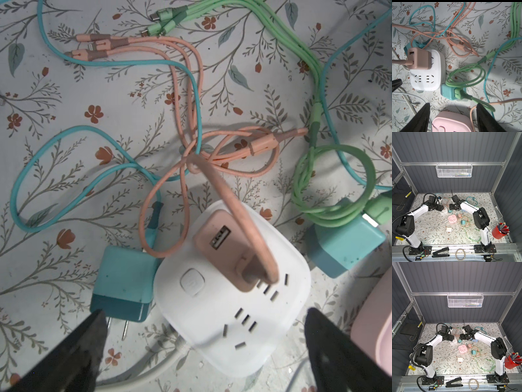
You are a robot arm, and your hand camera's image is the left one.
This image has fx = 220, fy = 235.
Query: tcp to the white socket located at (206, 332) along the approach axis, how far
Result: 1.4 in
